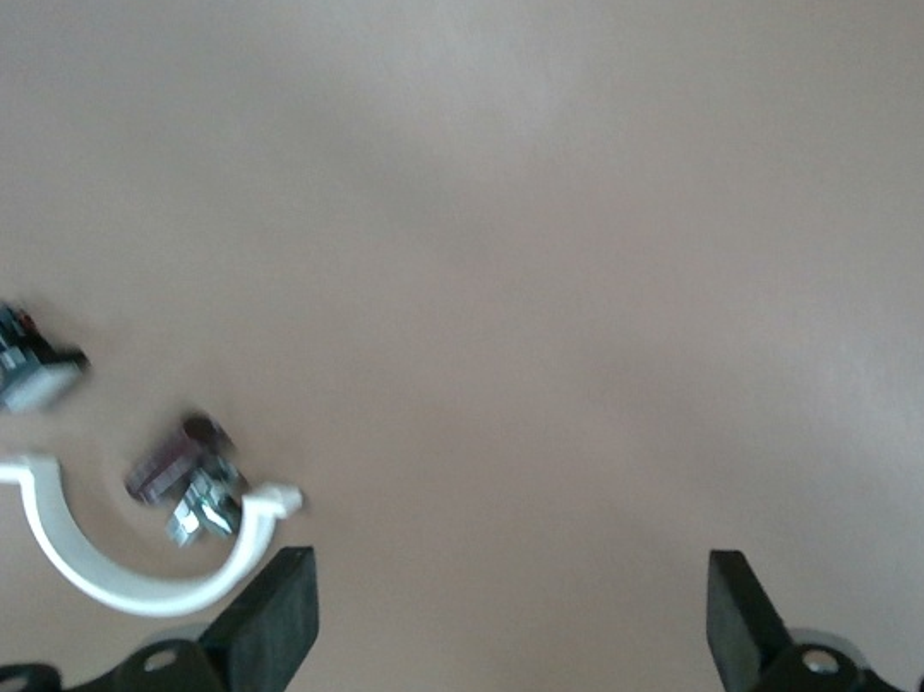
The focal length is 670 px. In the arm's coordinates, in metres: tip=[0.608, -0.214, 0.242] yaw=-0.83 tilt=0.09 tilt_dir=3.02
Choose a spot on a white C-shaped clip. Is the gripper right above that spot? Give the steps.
White C-shaped clip: at (124, 590)
Going straight down, the gripper lands at: (565, 378)
Gap right in the image ≈ -0.299 m
Gap up in the image ≈ -0.144 m
Image right, in the arm's axes = (cos(yaw), sin(yaw)) = (cos(-0.83), sin(-0.83)) = (0.675, -0.738)
Image up, in the arm's axes = (-sin(yaw), cos(yaw)) = (0.738, 0.675)
Move = gap right × image right + gap up × image up = -0.299 × (0.675, -0.738) + (-0.144) × (0.738, 0.675) = (-0.308, 0.123) m
New position = tip + move = (0.608, -0.214) + (-0.308, 0.123) = (0.300, -0.091) m
Distance to move = √((-0.308)² + 0.123²) = 0.332 m
Lined up (within 0.02 m)? 0.332 ≥ 0.02, so no
